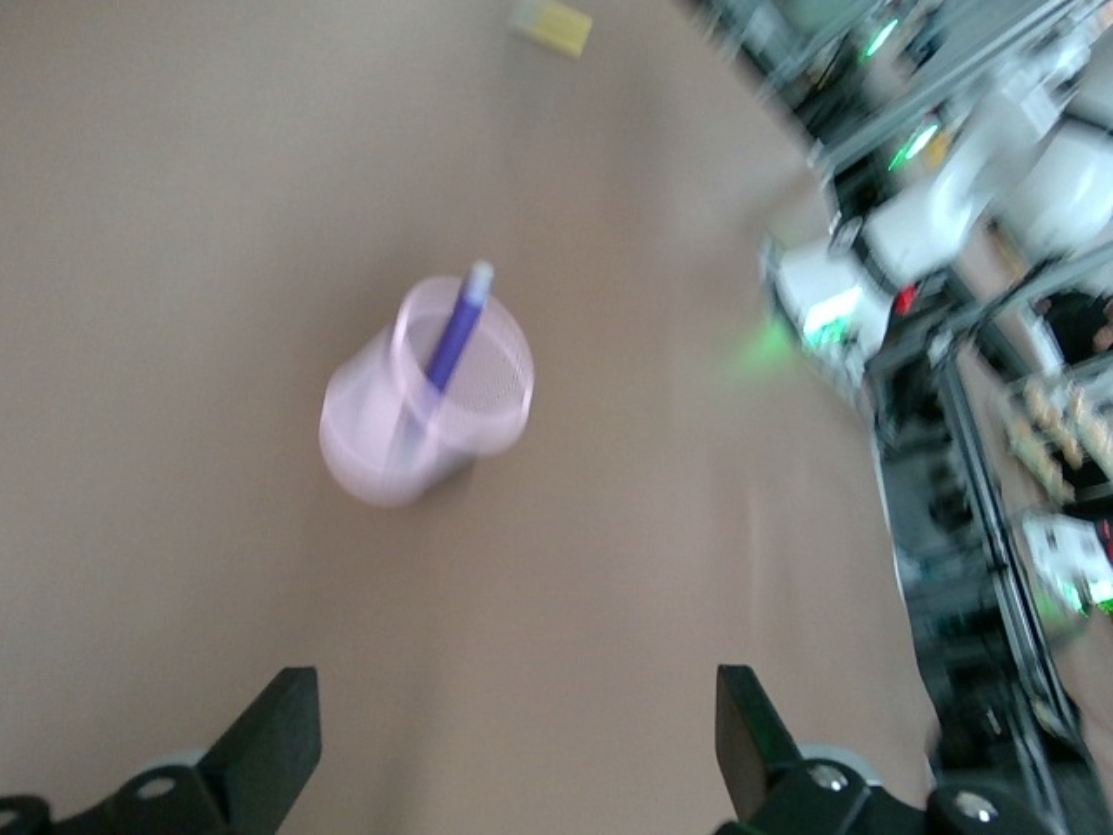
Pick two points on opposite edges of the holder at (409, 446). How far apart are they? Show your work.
Physical span ~ 14.0 cm
Opposite edges: (348, 491), (509, 316)
Span in pixels = sqrt((509 - 348)**2 + (491 - 316)**2) = 238 px
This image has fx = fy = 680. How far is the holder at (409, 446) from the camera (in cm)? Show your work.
Depth = focal length * physical span / span in pixels = 680 * 14.0 / 238 = 40.0 cm
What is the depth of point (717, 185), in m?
1.012
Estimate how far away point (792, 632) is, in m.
0.651
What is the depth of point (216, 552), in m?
0.333
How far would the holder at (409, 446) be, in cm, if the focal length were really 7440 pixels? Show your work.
Depth = focal length * physical span / span in pixels = 7440 * 14.0 / 238 = 437.6 cm
